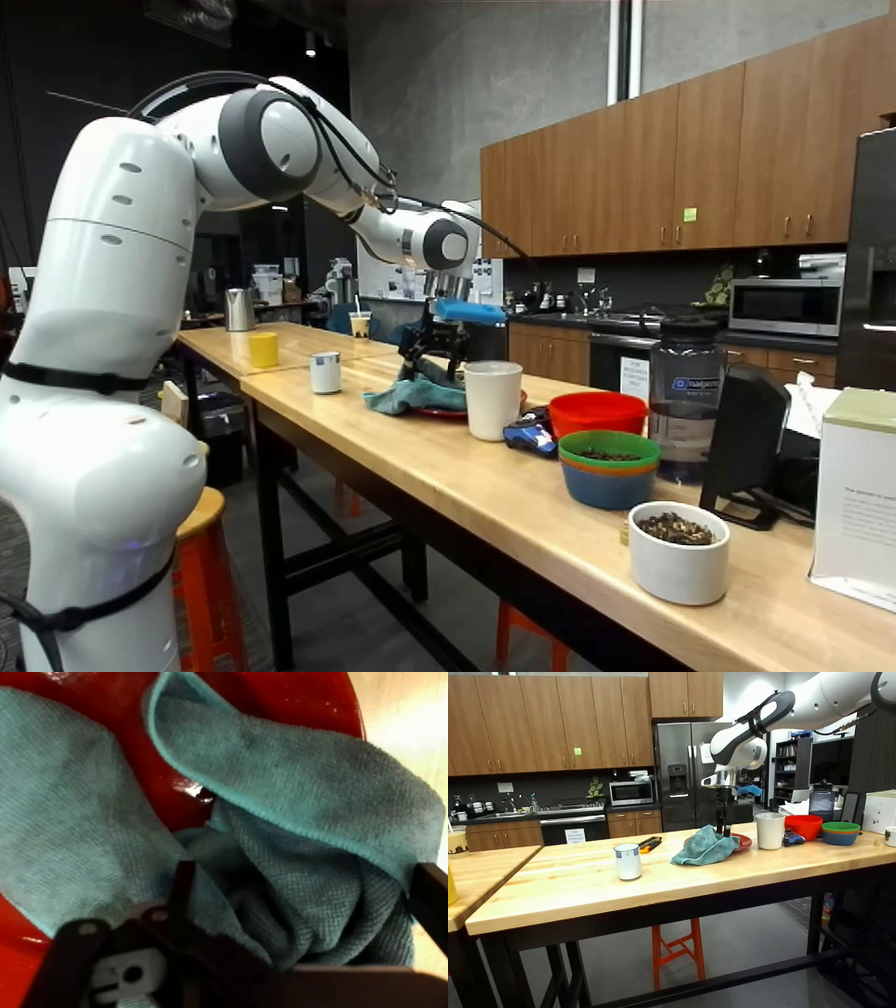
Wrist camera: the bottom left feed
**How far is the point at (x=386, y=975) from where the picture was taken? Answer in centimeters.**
9.3 cm or so.

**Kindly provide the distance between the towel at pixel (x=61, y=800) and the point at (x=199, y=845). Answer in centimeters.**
About 6.7 cm.

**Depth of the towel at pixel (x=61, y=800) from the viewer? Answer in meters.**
Approximately 0.163 m.

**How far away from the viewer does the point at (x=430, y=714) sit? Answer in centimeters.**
Close to 20.6 cm.

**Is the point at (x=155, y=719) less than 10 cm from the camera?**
No.

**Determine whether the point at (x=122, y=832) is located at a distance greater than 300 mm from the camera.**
No.

